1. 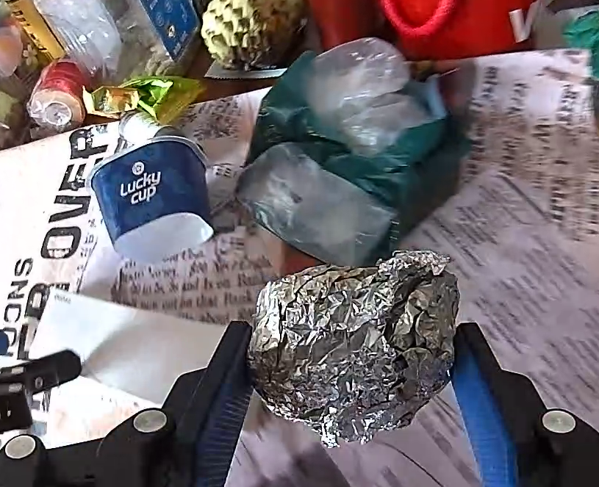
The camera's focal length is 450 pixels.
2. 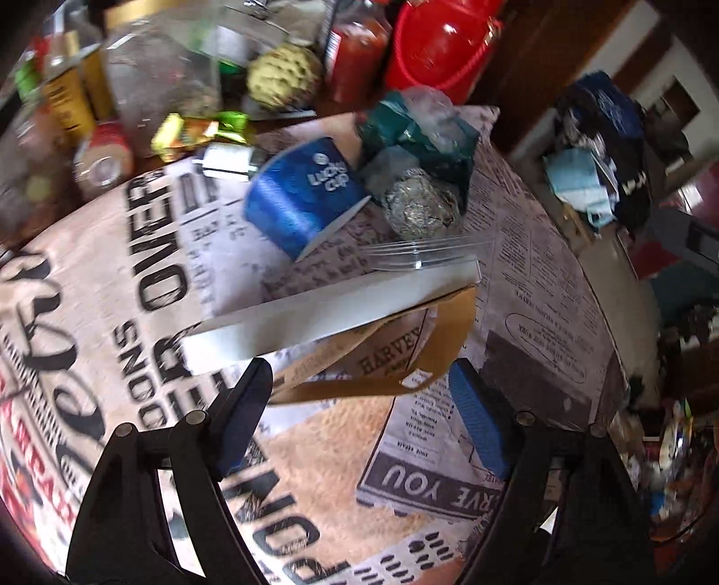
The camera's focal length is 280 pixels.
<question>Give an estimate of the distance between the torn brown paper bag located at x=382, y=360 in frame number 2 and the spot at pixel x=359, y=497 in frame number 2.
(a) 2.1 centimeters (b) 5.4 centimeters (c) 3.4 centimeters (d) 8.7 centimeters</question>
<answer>(d)</answer>
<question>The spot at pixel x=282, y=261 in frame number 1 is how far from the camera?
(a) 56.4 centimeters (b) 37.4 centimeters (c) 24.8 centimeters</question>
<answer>(c)</answer>
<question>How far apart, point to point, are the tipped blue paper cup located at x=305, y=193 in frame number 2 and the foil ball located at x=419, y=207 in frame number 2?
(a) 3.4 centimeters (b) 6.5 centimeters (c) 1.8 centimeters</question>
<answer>(b)</answer>
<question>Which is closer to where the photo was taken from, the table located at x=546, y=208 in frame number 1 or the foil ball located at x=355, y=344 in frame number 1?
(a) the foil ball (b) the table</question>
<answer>(a)</answer>
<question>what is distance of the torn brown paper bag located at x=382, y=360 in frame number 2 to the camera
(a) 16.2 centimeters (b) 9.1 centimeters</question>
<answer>(a)</answer>
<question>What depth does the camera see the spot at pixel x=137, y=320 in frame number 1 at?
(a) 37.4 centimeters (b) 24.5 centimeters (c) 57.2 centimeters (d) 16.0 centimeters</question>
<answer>(b)</answer>
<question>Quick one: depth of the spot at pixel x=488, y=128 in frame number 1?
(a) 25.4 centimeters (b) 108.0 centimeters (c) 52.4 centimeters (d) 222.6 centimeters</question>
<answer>(a)</answer>
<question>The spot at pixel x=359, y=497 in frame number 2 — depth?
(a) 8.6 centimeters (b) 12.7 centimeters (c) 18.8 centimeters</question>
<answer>(b)</answer>
